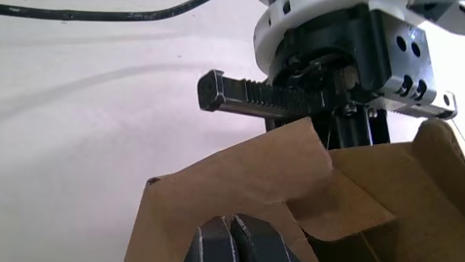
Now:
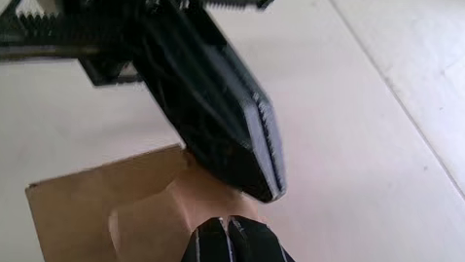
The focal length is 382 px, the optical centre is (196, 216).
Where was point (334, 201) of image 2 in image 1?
hidden
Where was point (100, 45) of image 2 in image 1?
moved
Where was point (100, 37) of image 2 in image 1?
moved
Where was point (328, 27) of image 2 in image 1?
hidden
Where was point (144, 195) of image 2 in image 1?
[250, 203]
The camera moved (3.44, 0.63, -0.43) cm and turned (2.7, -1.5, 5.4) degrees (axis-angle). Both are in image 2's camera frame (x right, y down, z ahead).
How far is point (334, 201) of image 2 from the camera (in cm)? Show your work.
Match in image 1: hidden, so can't triangulate
Estimated depth: about 21.0 cm
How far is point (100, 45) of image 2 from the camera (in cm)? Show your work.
Match in image 1: it moved, so can't triangulate
Estimated depth: about 12.1 cm
